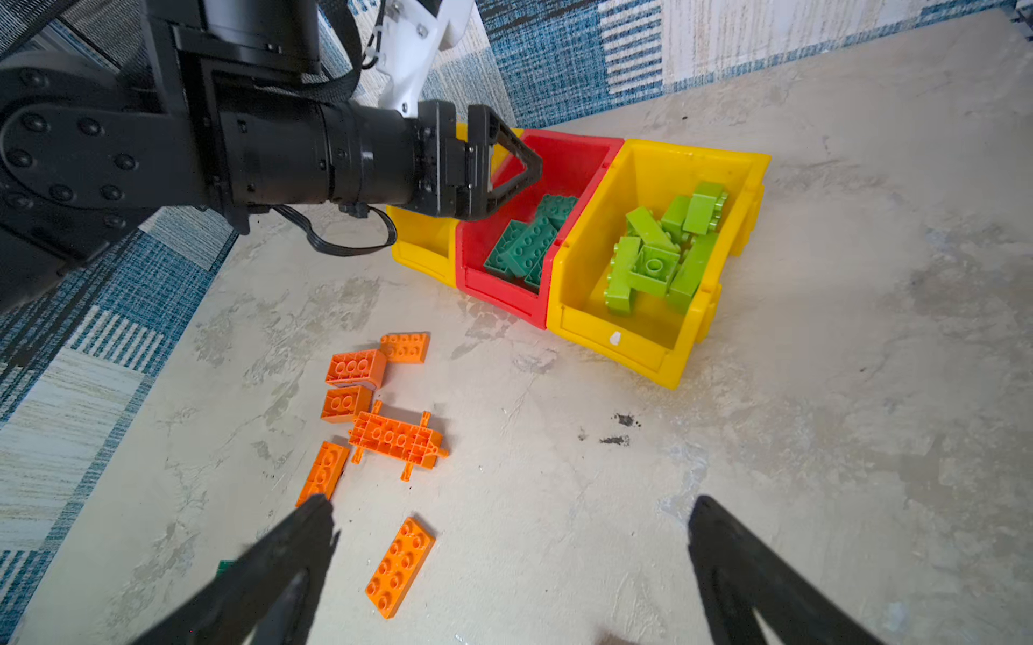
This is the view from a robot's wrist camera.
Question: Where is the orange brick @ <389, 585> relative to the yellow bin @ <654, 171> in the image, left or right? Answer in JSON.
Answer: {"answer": "left"}

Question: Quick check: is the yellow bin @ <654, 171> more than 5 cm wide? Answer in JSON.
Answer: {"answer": true}

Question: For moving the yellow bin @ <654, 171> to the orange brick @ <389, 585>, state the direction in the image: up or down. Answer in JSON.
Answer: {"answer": "down"}

